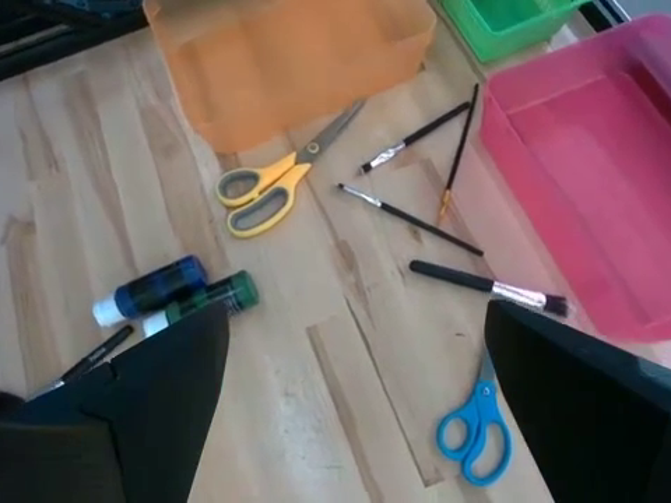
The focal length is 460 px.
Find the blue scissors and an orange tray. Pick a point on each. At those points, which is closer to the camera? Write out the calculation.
Blue scissors: pixel (477, 412), depth ≈ 36.8 cm
Orange tray: pixel (276, 60), depth ≈ 51.0 cm
Compare the depths: 36.8 < 51.0
Closer to the camera: blue scissors
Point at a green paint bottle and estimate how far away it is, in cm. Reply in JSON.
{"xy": [235, 292], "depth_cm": 39.3}
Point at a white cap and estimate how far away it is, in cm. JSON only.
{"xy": [105, 309], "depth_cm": 40.3}
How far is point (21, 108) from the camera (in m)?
0.52
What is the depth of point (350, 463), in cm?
36.9
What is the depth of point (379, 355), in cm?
39.5
